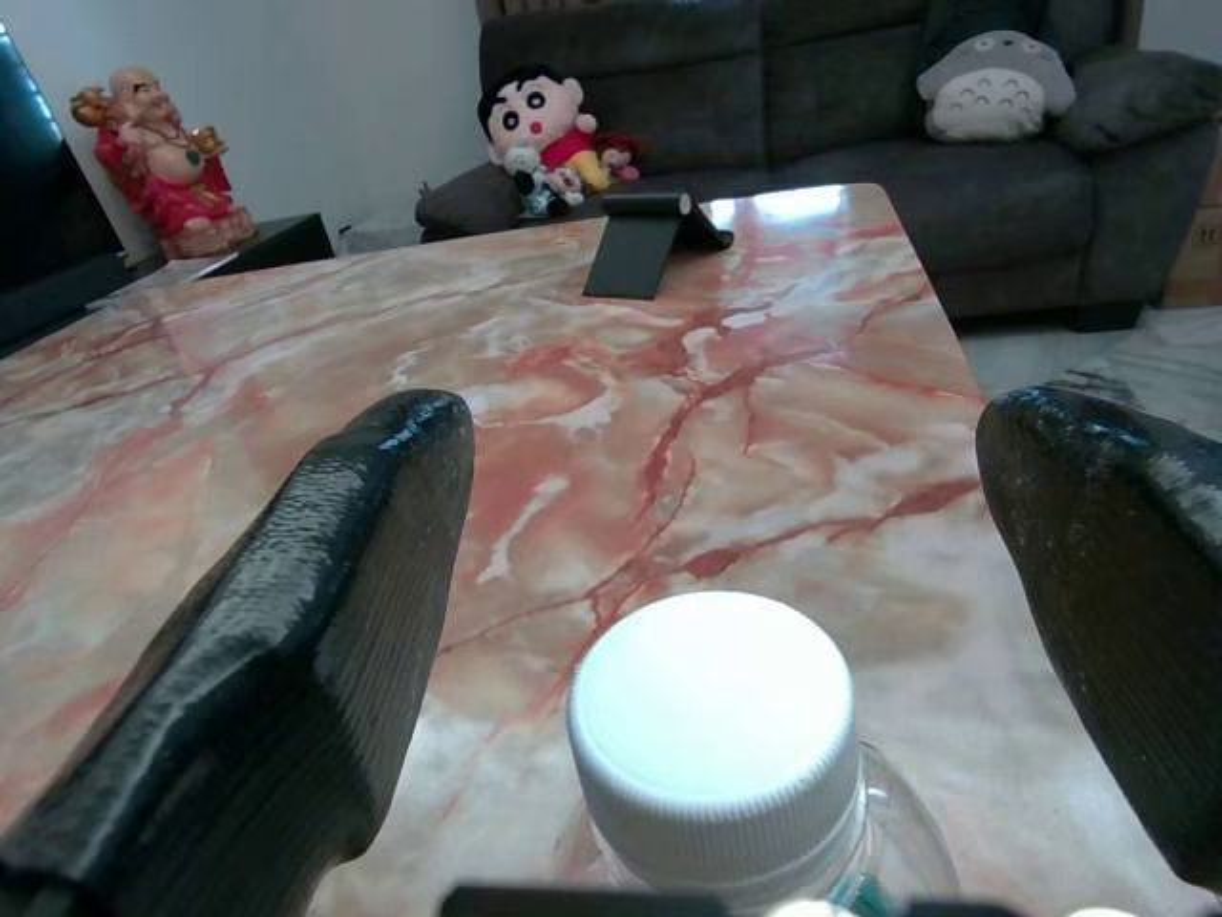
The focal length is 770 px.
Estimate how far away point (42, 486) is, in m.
0.478
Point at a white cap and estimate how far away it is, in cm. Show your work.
Position in the image: (711, 747)
Endpoints: (576, 756), (853, 727)
Apparent span = √((853 − 576)² + (756 − 727)²) = 279 px
True span ≈ 3.0 cm
Distance from the camera = focal length × true span ÷ apparent span = 770 × 3.0 ÷ 279 = 8.3 cm
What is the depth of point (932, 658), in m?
0.238
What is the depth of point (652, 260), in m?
0.556
